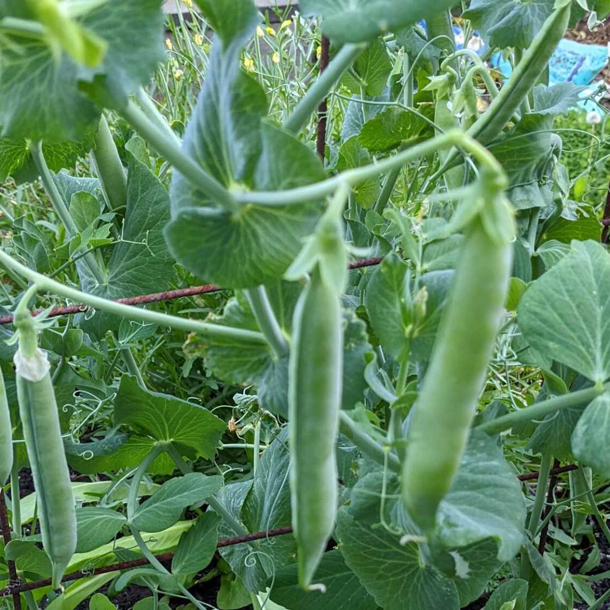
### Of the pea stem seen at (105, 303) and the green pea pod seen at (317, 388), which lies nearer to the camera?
Measured from the camera, the closer of the pea stem seen at (105, 303) and the green pea pod seen at (317, 388) is the green pea pod.

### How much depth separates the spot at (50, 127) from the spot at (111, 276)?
Subtracting the depth of the spot at (50, 127) from that of the spot at (111, 276) gives 16.1 cm.

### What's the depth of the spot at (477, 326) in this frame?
The spot at (477, 326) lies at roughly 25.2 cm from the camera.

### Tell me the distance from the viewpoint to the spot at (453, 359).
The scene depth at the spot at (453, 359) is 25.7 cm.

